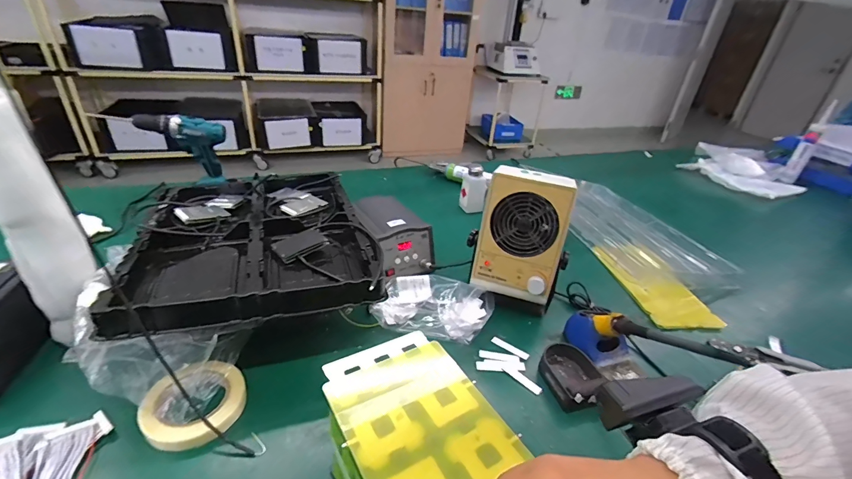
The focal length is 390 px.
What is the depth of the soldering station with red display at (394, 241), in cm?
83.6
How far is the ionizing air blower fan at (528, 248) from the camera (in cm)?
70.9
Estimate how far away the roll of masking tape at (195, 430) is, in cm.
50.0
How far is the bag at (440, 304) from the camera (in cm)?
69.5
